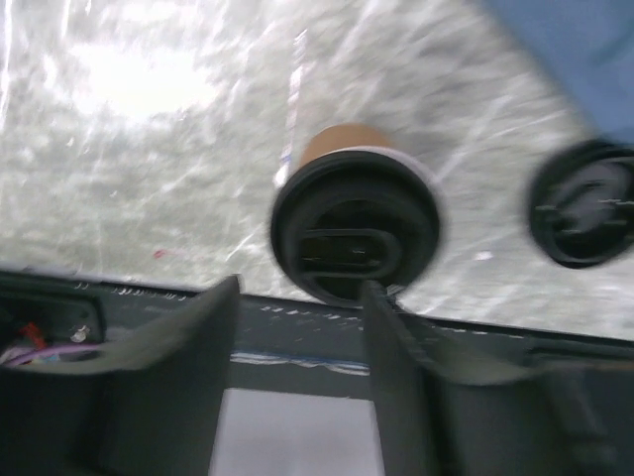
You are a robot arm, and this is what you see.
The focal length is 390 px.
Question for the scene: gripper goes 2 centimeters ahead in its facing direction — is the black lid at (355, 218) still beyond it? yes
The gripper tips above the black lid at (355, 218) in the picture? no
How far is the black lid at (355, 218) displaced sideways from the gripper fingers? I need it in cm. right 2.3 centimeters
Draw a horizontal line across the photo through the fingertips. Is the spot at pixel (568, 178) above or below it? above
